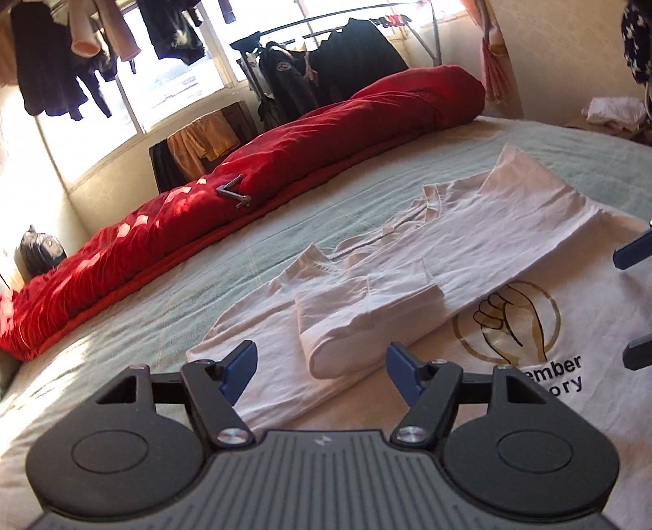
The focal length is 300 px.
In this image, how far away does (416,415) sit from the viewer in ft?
0.23

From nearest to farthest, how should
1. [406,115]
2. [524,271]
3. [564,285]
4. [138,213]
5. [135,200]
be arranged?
[564,285] < [524,271] < [406,115] < [138,213] < [135,200]

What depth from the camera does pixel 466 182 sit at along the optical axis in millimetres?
358

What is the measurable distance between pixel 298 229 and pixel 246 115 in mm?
1461

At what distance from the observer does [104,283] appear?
60.3cm

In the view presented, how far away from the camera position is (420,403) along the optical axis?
0.08 metres

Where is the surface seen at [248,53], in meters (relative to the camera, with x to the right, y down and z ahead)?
(-0.415, -1.240, 1.328)

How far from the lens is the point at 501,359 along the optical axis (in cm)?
15.5

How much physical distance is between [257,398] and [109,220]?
2.48 metres

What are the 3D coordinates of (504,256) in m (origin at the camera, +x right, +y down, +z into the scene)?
(0.152, -0.016, 0.221)

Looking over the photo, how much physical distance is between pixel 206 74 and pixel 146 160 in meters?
0.81

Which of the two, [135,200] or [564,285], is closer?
[564,285]

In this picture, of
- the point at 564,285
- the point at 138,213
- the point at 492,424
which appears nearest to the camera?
the point at 492,424

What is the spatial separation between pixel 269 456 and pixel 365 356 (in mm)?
144

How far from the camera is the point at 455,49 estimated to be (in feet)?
5.29

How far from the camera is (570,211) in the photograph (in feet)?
0.70

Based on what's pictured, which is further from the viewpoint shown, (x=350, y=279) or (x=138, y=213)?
(x=138, y=213)

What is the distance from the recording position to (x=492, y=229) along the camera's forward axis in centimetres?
26.0

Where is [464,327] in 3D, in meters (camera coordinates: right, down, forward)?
(0.096, 0.035, 0.188)

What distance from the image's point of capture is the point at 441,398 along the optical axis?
2.99 inches

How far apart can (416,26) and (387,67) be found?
0.98 meters

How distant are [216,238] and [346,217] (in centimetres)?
31.3

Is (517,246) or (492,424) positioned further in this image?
(517,246)
